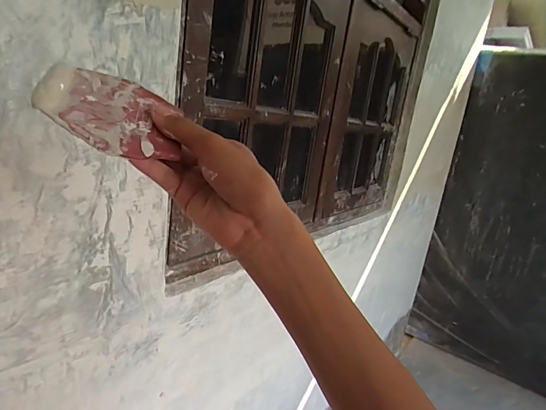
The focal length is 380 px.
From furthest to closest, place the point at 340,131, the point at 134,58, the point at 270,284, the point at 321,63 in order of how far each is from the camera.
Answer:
1. the point at 340,131
2. the point at 321,63
3. the point at 134,58
4. the point at 270,284

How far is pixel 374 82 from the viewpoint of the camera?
109.8cm

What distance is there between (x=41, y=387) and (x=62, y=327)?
8.3 cm

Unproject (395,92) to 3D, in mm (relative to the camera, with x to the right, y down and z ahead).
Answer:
(411, -374, 1255)

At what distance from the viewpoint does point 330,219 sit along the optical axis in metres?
1.103

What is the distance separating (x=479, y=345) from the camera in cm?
228.4

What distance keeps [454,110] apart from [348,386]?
1.789 metres

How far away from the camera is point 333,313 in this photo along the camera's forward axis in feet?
0.854

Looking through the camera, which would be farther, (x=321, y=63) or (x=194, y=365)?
(x=321, y=63)

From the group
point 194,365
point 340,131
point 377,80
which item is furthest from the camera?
point 377,80

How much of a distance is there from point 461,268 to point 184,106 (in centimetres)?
218.8

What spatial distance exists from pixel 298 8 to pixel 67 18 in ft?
1.579

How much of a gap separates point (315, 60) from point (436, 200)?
1.395 m

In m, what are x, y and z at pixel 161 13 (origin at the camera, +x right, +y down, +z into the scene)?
(-0.143, -0.244, 0.478)

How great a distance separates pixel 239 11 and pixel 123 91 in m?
0.425

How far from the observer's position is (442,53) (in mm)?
1348

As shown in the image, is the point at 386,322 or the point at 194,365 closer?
the point at 194,365

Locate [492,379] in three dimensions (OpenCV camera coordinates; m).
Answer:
(1.316, 1.048, 2.254)

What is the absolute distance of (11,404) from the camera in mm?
458

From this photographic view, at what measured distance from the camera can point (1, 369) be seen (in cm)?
44.0

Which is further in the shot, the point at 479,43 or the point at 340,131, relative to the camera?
the point at 479,43

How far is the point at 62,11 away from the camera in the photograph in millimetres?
391

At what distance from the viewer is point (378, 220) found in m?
1.352
